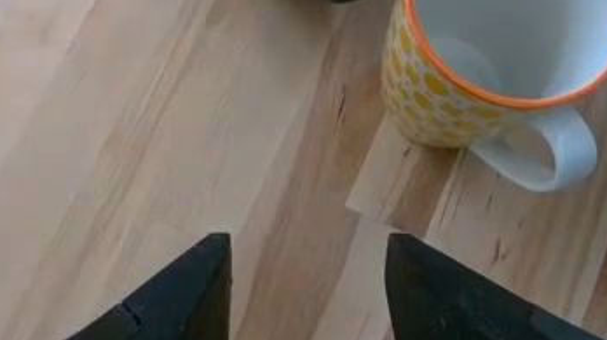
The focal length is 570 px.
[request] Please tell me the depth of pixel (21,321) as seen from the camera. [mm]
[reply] 280 mm.
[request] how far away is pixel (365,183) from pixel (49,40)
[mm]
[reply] 195 mm.
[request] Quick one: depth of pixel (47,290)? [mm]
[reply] 284 mm.
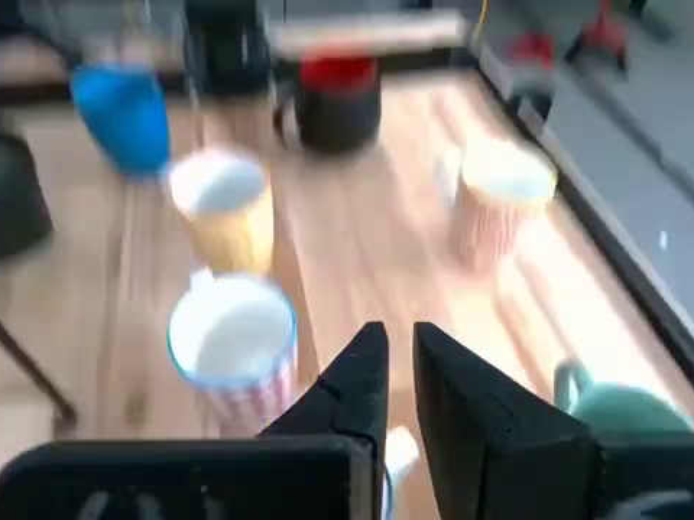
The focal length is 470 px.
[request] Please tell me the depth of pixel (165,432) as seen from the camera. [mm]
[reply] 375 mm.
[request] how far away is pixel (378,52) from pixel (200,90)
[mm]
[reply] 276 mm.
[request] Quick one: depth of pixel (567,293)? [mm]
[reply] 468 mm.
